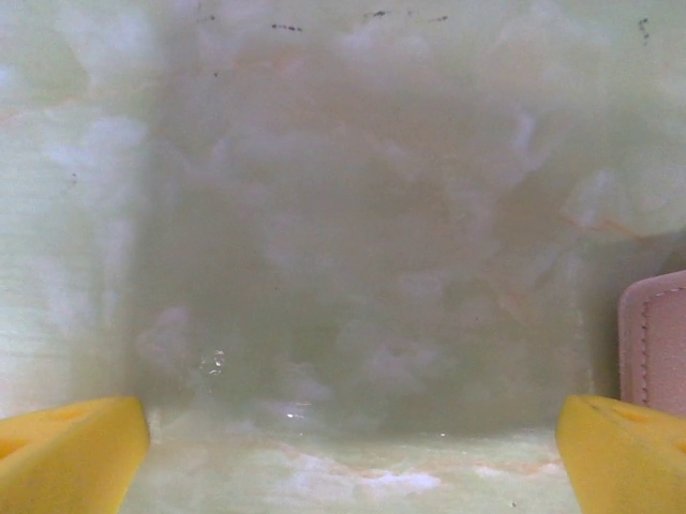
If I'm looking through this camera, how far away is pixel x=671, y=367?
0.086 m

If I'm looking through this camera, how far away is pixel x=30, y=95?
0.077 m

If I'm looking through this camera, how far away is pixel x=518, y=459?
0.100 m

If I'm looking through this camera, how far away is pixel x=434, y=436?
0.097 m

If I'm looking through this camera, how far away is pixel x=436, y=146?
0.082 m

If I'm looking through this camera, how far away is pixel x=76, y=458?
0.071 m

